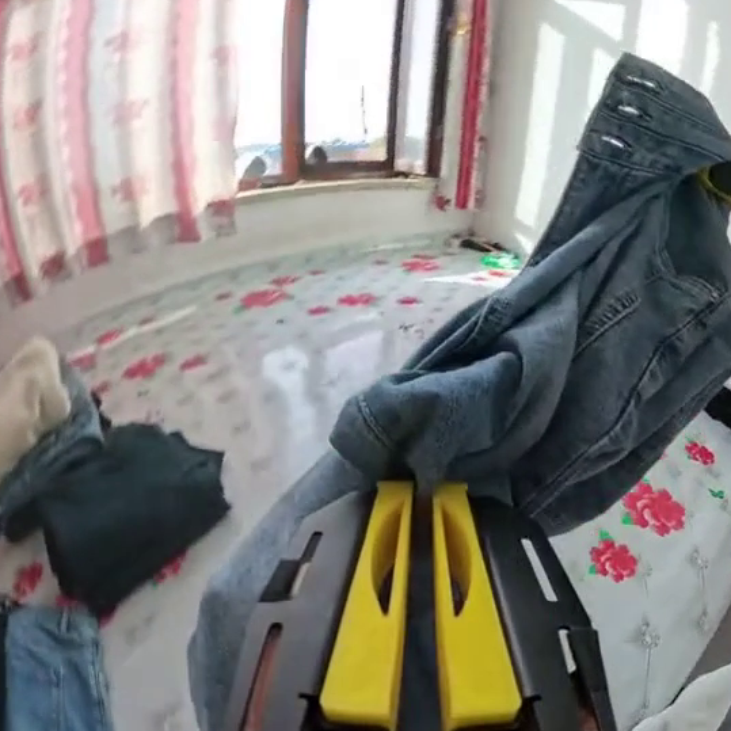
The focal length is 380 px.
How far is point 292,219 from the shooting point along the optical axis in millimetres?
1813

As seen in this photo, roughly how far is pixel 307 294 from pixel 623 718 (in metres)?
1.532

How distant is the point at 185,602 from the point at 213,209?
1556 millimetres

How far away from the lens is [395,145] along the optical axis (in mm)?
2078

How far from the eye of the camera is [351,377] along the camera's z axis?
0.947m

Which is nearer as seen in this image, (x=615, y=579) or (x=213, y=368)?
(x=615, y=579)

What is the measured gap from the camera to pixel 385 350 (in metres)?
1.065

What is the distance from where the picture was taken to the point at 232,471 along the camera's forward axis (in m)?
0.681

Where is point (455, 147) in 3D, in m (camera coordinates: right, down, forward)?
(0.416, -1.184, 1.889)

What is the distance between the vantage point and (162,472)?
549 mm

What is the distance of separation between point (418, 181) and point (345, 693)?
222.6cm

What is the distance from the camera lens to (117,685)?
1.079 feet

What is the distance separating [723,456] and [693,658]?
0.569 metres

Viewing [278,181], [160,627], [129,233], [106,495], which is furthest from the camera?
[278,181]

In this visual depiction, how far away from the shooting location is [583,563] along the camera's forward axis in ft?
1.487

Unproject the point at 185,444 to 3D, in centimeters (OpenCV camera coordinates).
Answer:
(-33.6, 12.6, 66.3)

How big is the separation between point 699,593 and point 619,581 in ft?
0.534

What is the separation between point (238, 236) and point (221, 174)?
298 millimetres

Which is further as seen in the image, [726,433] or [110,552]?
[726,433]

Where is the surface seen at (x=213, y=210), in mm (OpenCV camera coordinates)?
(-652, -688, 1578)

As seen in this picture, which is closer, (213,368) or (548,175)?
(213,368)

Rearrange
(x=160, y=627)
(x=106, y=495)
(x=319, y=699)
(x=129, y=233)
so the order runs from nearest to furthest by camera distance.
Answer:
1. (x=319, y=699)
2. (x=160, y=627)
3. (x=106, y=495)
4. (x=129, y=233)

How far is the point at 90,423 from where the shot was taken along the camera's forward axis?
657 millimetres
